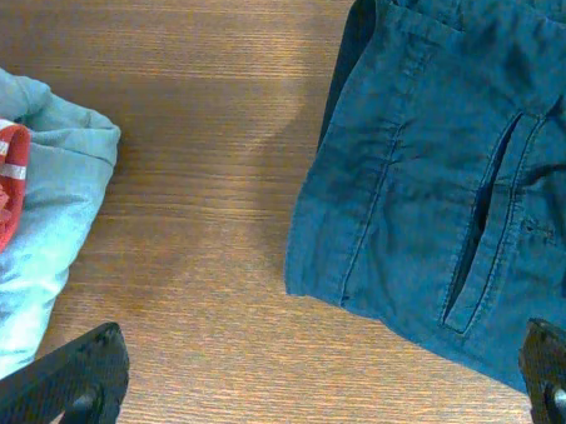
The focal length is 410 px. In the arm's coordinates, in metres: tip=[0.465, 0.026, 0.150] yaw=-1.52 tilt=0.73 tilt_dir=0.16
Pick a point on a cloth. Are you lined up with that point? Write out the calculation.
Cloth: at (514, 196)
Spot straight below the gripper: (351, 324)
Gap right in the picture ≈ 0.093 m
Gap up in the picture ≈ 0.069 m
Picture right, in the arm's axes = (cos(yaw), sin(yaw)) = (cos(-1.52), sin(-1.52)) = (0.051, -0.999)
Picture up, in the arm's axes = (-sin(yaw), cos(yaw)) = (0.999, 0.051)
Move = gap right * picture right + gap up * picture up = 0.093 * (0.051, -0.999) + 0.069 * (0.999, 0.051) = (0.074, -0.089) m
Goal = tip + move = (0.465, 0.026) + (0.074, -0.089) = (0.539, -0.063) m
Distance to move = sqrt(0.074^2 + (-0.089)^2) = 0.116 m
Lined up (within 0.02 m)? 0.116 >= 0.02, so no
